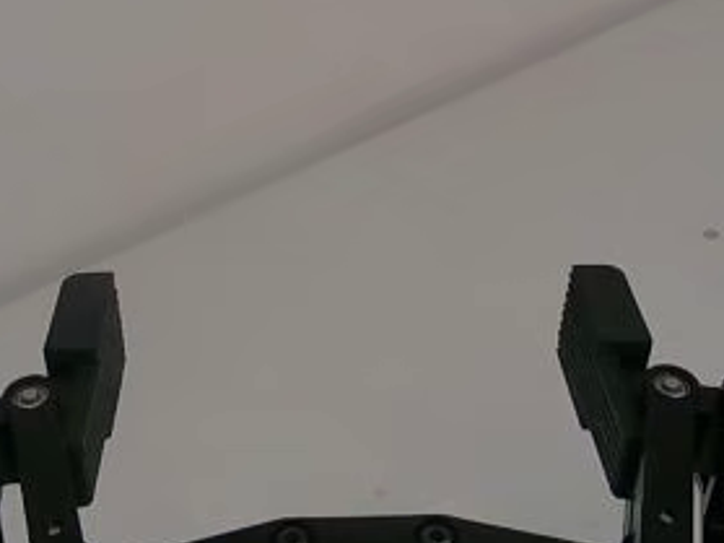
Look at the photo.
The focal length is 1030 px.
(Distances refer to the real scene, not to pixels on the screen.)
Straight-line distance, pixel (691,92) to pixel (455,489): 23.0 cm.
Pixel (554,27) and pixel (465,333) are 20.7 cm apart.
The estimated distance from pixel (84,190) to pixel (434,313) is 14.7 cm.
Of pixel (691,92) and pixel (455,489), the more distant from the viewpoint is pixel (691,92).
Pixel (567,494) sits 30.4 cm from the camera.
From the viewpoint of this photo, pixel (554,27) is 50.1 cm away.
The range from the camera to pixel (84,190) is 40.1 cm.
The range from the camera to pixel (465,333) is 36.2 cm.
